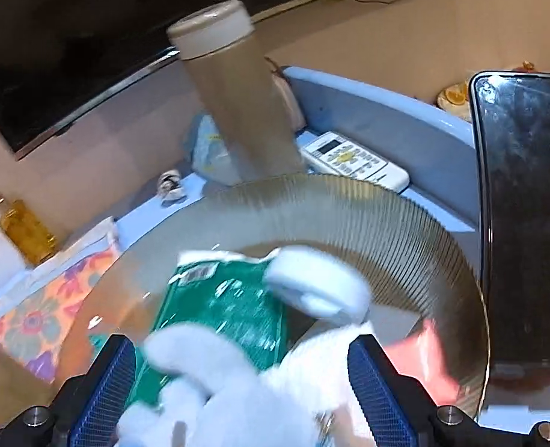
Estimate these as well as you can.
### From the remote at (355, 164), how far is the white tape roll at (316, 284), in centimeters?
Approximately 20.0cm

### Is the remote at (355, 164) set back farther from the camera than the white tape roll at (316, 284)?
Yes

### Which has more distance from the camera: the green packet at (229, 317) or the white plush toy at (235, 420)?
The green packet

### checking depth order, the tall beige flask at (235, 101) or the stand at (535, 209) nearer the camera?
The stand

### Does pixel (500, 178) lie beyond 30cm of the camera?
No

